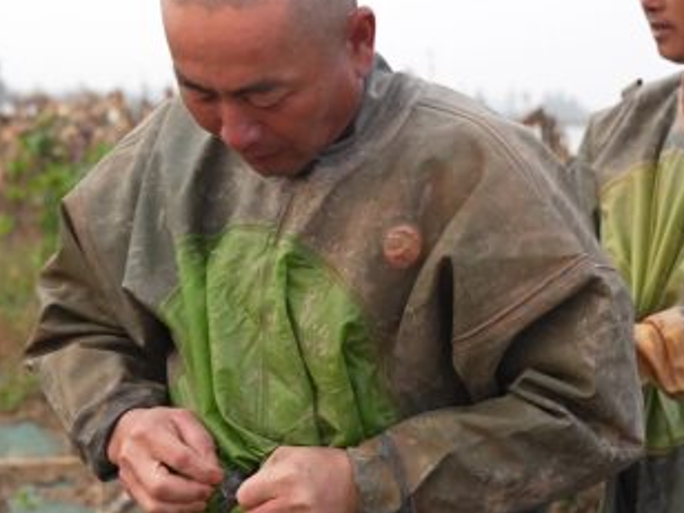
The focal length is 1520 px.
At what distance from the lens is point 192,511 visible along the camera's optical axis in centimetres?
200

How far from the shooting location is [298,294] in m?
2.04

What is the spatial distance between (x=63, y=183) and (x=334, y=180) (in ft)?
26.7

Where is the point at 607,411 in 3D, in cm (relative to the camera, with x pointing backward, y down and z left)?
(-197, 20, -34)

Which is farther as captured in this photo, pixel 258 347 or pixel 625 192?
pixel 625 192

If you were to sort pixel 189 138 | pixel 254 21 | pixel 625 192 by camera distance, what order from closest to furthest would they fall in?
pixel 254 21, pixel 189 138, pixel 625 192

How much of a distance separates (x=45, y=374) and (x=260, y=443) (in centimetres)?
40

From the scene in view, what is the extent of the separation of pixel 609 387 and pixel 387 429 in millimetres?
297

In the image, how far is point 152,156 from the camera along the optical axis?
7.29 feet

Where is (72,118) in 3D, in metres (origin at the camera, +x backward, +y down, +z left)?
(-12.44, -1.13, 2.21)

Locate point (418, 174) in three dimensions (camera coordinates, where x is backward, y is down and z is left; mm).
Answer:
(-2004, -108, -101)

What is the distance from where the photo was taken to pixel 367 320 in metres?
2.02

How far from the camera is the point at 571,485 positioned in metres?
1.99

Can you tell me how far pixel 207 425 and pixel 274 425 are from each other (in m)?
0.10

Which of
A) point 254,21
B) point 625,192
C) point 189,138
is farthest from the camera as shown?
point 625,192

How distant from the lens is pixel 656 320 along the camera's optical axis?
2.75 m

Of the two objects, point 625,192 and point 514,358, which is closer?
point 514,358

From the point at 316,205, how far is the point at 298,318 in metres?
0.15

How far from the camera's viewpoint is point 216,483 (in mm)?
1987

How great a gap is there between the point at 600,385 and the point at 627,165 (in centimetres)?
138

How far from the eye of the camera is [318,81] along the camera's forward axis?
1875 millimetres

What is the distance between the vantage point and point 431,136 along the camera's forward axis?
2.01 metres
